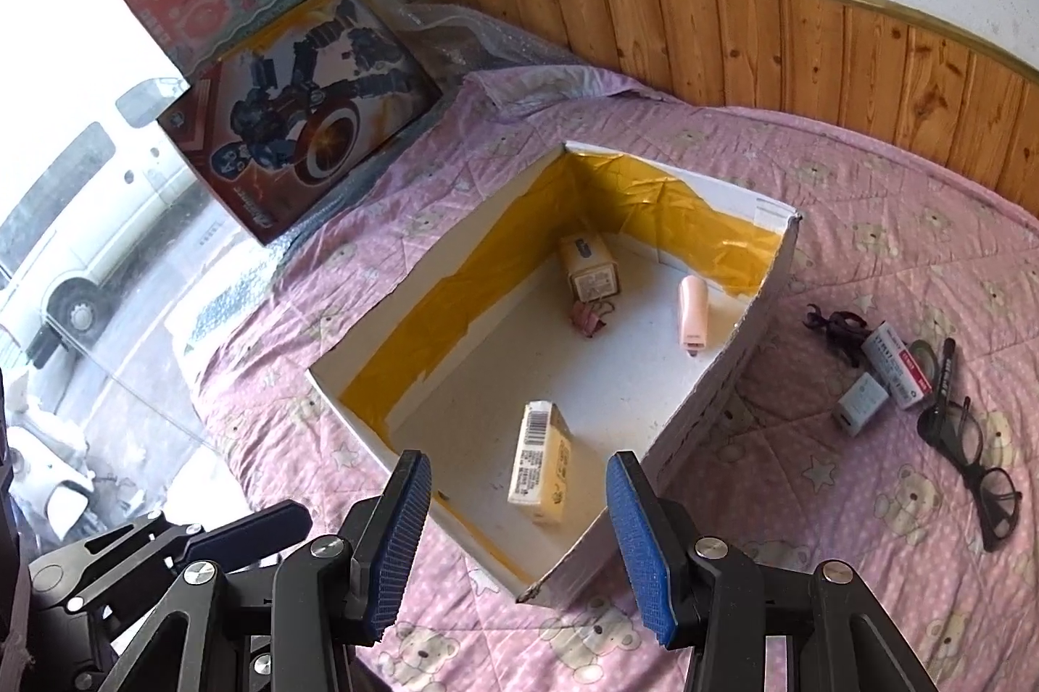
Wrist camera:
Question: Horizontal direction for moving the tan carton at (590, 264) to the dark clip at (837, 330)? (left/right)
A) right
B) left
Answer: A

Question: Tell me the move, in the camera's own directions (left/right, up/down, forward/back), that brings the red-white packet at (898, 362) to where the pink stapler at (694, 311) is.
A) 15.2 cm right / 4.0 cm up / 9.0 cm forward
B) 15.2 cm left / 4.0 cm up / 9.0 cm forward
C) 15.2 cm right / 4.0 cm down / 9.0 cm forward
D) 15.2 cm left / 4.0 cm down / 9.0 cm forward
Answer: B

Question: Horizontal direction for moving the red-white packet at (898, 362) to the pink clip at (590, 319)? (left/right)
A) right
B) left
Answer: B

Question: Along the camera's axes, how far is it from the tan carton at (590, 264) to the small grey box at (862, 404) in each of left/right, up/down and forward/back?
A) 19.9 cm left / 11.6 cm up / 12.0 cm back
B) 19.9 cm right / 11.6 cm up / 12.0 cm back
C) 19.9 cm right / 11.6 cm down / 12.0 cm back
D) 19.9 cm left / 11.6 cm down / 12.0 cm back
Answer: C

